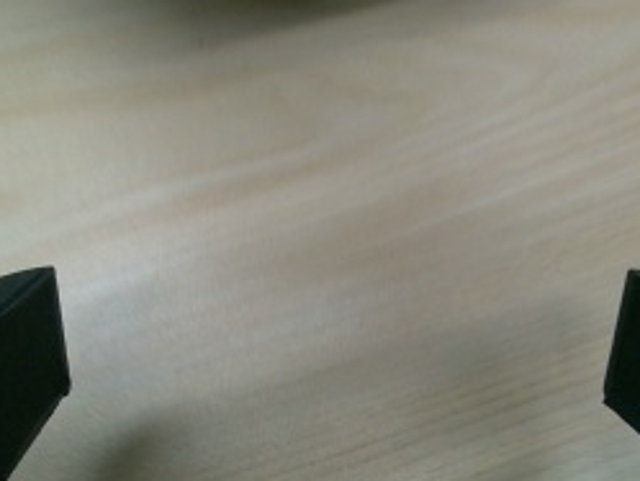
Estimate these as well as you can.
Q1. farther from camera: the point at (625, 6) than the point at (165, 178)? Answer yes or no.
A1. Yes

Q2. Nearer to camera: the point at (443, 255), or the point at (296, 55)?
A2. The point at (443, 255)

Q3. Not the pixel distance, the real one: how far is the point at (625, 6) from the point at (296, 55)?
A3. ~4 inches

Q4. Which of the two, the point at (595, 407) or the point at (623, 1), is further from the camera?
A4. The point at (623, 1)

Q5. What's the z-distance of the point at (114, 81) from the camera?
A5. ~6 inches

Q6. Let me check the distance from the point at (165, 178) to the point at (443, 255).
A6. ~3 inches

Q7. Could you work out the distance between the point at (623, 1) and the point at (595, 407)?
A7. ~5 inches

